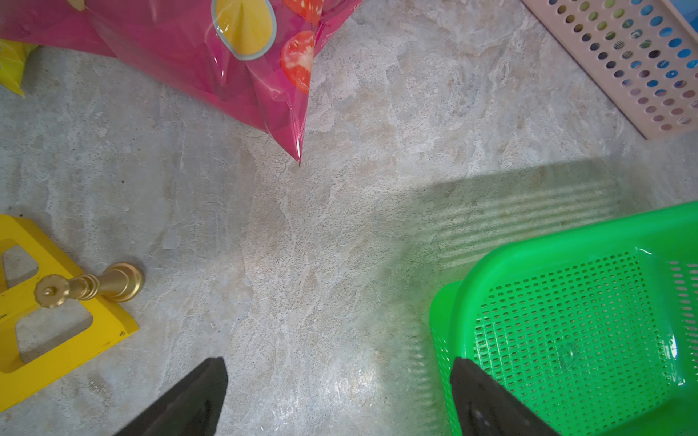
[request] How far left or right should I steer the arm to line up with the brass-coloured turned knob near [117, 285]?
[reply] left: 17.1 cm
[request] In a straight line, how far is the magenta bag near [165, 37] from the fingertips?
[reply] 20.7 cm
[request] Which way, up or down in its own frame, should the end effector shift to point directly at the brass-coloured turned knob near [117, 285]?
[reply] down
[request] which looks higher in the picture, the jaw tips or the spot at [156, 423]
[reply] the jaw tips
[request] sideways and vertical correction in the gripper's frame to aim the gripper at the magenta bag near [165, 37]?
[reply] left: 11.1 cm / up: 11.9 cm
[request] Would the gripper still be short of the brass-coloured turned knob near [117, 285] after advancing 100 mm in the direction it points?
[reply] nope
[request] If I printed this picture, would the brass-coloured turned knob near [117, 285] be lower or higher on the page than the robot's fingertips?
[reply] higher
